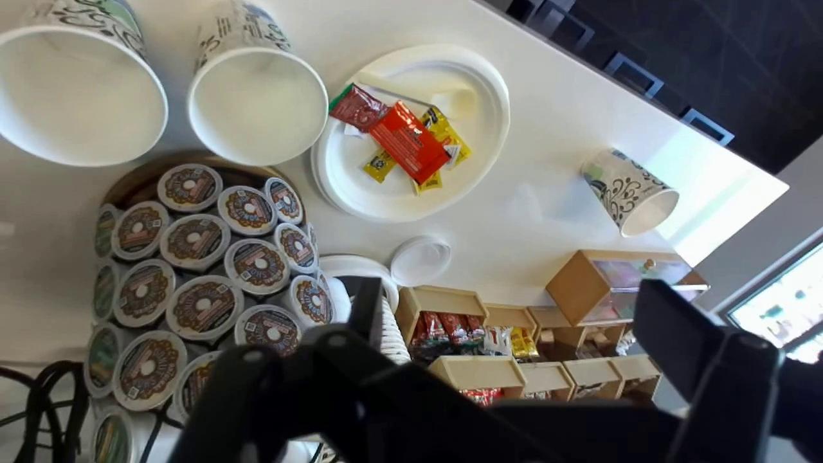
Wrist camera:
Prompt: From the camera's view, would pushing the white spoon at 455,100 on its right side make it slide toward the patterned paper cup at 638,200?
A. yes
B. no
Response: B

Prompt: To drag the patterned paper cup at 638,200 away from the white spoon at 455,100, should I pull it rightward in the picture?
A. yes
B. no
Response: A

